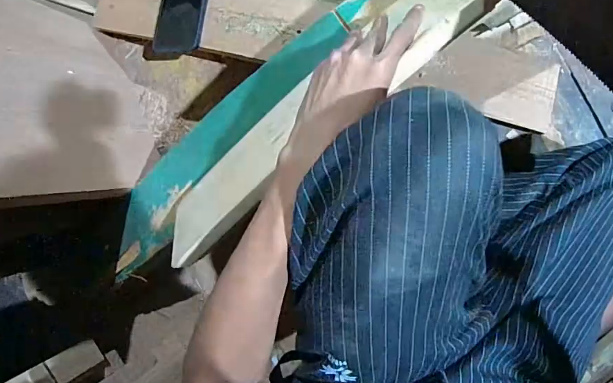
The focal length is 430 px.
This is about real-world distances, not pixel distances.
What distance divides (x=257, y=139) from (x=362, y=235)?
0.760ft

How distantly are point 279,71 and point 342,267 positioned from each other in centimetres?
26.8

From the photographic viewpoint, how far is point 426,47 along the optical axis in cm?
33.7

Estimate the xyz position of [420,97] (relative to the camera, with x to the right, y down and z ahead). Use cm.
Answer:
(7.4, -6.2, 26.9)

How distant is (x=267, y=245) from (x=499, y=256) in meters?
0.298

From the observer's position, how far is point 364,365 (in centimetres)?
34.7

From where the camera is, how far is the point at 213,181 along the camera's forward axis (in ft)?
1.616

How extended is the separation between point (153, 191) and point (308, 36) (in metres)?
0.299

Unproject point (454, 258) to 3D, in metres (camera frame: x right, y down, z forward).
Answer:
(0.099, 0.046, 0.275)

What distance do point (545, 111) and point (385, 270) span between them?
0.355m

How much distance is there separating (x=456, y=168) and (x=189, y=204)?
0.355 m

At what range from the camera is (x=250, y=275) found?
0.338 m

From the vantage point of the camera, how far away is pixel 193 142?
54.5cm

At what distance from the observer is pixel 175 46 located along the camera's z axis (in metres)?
0.584

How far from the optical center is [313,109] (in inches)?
13.43

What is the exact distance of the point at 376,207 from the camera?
0.264 m

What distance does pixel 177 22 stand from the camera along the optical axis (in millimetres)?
579

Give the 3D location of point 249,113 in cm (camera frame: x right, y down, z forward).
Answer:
(-7.0, -9.1, 50.2)
